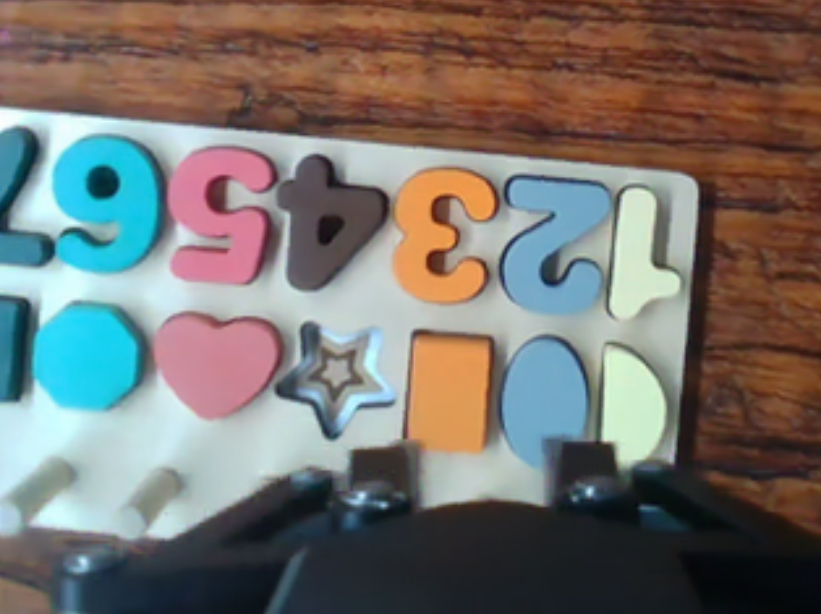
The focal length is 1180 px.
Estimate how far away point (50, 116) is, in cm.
41.4
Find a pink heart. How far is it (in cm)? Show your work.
Location: (218, 356)
Edge pixels: (159, 361), (273, 374)
Size in the image = √((273 - 159)² + (374 - 361)²) = 115 px
Actual size ≈ 4.0 cm
Depth = focal length · actual size / size in the image = 1180 · 4.0 / 115 = 41.0 cm
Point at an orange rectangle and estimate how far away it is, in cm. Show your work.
Location: (451, 385)
Edge pixels: (445, 451), (453, 336)
Size in the image = √((453 - 445)² + (451 - 336)²) = 115 px
Actual size ≈ 4.0 cm
Depth = focal length · actual size / size in the image = 1180 · 4.0 / 115 = 41.0 cm
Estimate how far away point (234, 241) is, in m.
0.41
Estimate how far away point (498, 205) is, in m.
0.41
